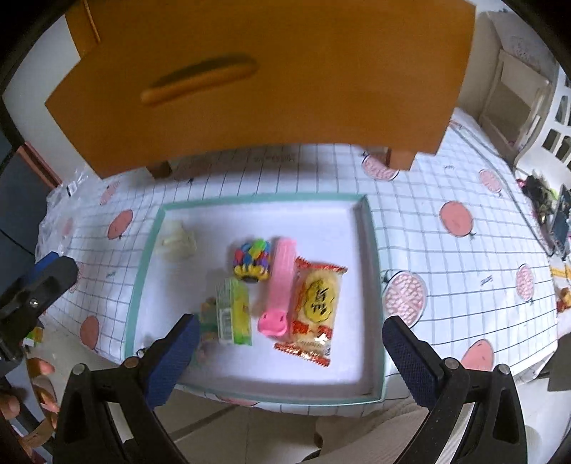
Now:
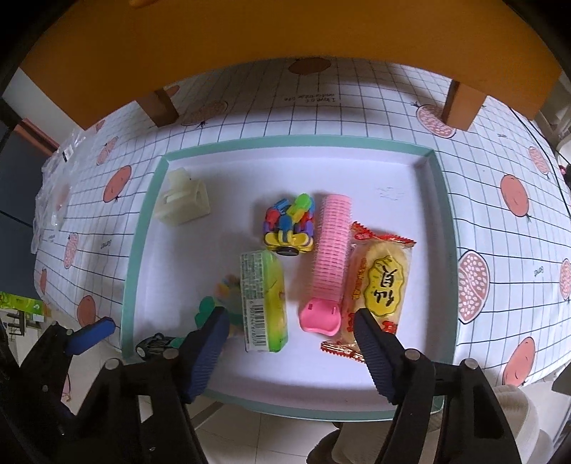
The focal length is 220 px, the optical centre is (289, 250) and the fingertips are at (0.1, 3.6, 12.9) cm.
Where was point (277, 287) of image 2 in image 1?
[241, 302]
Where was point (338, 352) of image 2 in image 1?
[288, 351]
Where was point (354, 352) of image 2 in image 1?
[301, 351]
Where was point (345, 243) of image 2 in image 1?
[291, 272]
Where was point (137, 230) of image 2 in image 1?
[140, 264]
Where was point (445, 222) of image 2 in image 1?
[373, 252]
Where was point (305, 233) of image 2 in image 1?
[261, 265]
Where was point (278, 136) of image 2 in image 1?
[248, 195]
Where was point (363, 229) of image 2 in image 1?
[303, 261]
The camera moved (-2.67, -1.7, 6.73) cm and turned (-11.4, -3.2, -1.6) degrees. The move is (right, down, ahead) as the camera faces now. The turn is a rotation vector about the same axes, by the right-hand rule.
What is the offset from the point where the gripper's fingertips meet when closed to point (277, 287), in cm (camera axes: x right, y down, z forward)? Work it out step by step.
In image 1: (241, 302)
Lens distortion: small
With the camera's turn undone = (241, 302) rotated by (11.4, 3.2, 1.6) degrees = (254, 256)
Disparity in y = 256 − 287 = -31 px
Pixels from centre = 256 − 250 = 6 px
Depth = (focal length × move down − pixels from centre × move ahead) / disparity = (220 × (-1.7) − 6 × 6.73) / (-31) = (-374 − 40.38) / (-31) = -414.38 / (-31) = 13.4 cm
Right of the camera = (x − centre x) × depth / focal length = (277 − 289) × 13.4 / 220 = -0.7 cm
Down from the camera = (y − centre y) × depth / focal length = (287 − 250) × 13.4 / 220 = 2.3 cm
Offset = (right, down, depth) − fingertips = (-0.7, 2.3, 13.4) − (0.1, 3.6, 12.9) = (-0.8, -1.3, 0.5) cm
Would closing now pinch that exact spot? maybe
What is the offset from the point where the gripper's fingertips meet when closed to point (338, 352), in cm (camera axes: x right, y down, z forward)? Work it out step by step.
In image 1: (288, 351)
Lens distortion: small
With the camera's turn undone = (288, 351) rotated by (11.4, 3.2, 1.6) degrees = (298, 302)
Disparity in y = 302 − 352 = -50 px
Pixels from centre = 302 − 250 = 52 px
Depth = (focal length × move down − pixels from centre × move ahead) / disparity = (220 × (-1.7) − 52 × 6.73) / (-50) = (-374 − 349.96) / (-50) = -723.96 / (-50) = 14.5 cm
Right of the camera ≈ 3.6 cm
Down from the camera ≈ 7.4 cm
Offset = (right, down, depth) − fingertips = (3.6, 7.4, 14.5) − (0.1, 3.6, 12.9) = (3.5, 3.8, 1.6) cm
Would closing now pinch that exact spot? no
